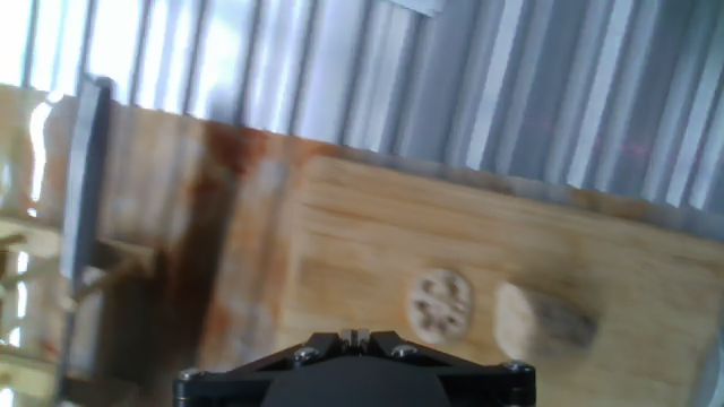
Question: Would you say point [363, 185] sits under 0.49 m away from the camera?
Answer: Yes.

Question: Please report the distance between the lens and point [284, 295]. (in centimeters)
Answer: Estimated at 39.4 cm.

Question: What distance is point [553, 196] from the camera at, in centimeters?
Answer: It's 40.1 cm away.

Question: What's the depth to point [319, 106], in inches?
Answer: Its depth is about 15.4 in.

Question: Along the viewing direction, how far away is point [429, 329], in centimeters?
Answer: I'd estimate 37.9 cm.

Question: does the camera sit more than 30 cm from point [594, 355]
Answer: Yes.

